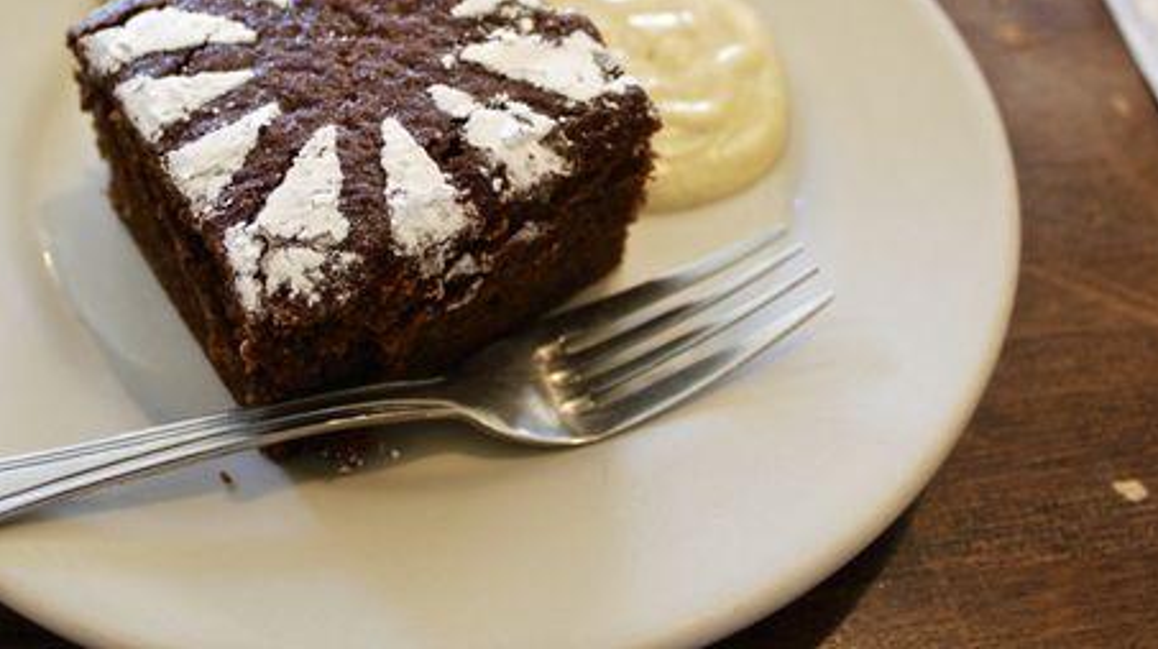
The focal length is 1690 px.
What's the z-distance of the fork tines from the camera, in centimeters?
27
